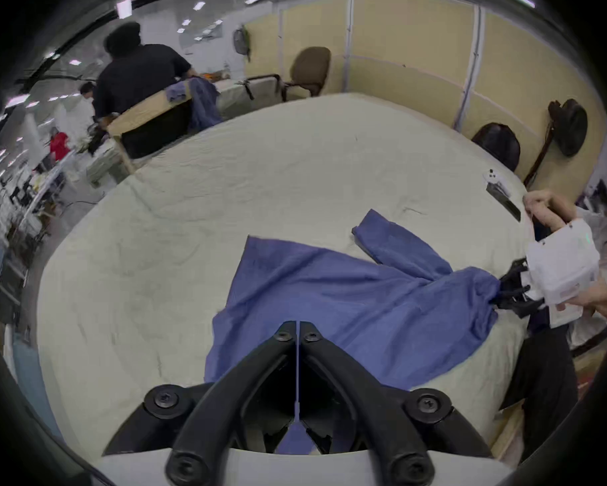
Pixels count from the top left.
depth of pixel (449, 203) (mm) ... 358
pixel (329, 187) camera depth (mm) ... 384
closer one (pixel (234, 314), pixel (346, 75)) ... pixel (234, 314)
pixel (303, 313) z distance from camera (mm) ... 241
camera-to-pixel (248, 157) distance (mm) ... 467
